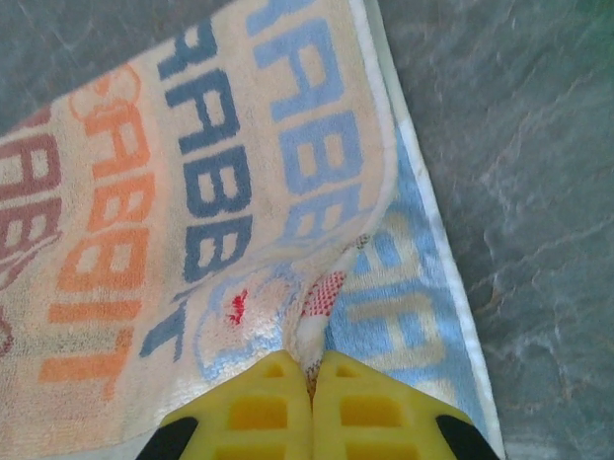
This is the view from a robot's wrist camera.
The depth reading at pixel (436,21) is 170 millimeters.
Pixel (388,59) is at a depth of 178 millimeters.
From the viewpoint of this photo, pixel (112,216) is 226 millimeters away.
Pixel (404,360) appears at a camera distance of 180 millimeters.
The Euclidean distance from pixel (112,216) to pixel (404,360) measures 180 millimeters.
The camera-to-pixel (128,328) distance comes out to 189 millimeters.
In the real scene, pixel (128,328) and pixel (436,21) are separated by 203 millimeters, point to point.
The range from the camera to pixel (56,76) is 267 millimeters.
